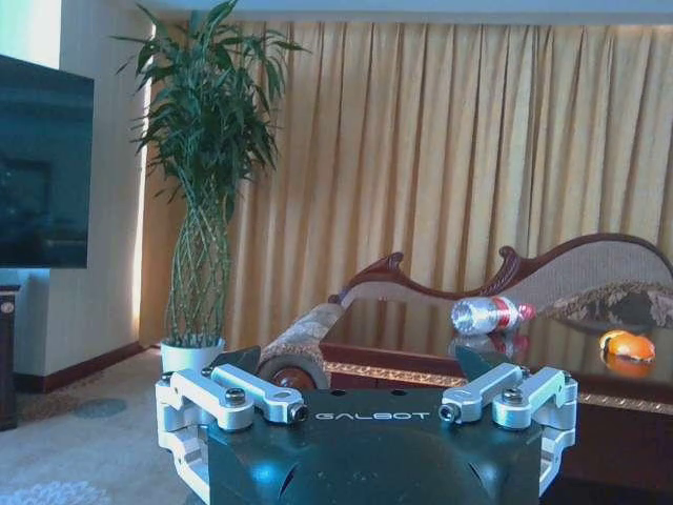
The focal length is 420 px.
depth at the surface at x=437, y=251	265.7 centimetres.
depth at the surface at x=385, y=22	263.1 centimetres.
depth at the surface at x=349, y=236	273.0 centimetres.
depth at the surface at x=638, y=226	249.9 centimetres.
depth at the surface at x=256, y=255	279.2 centimetres.
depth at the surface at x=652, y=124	247.2 centimetres.
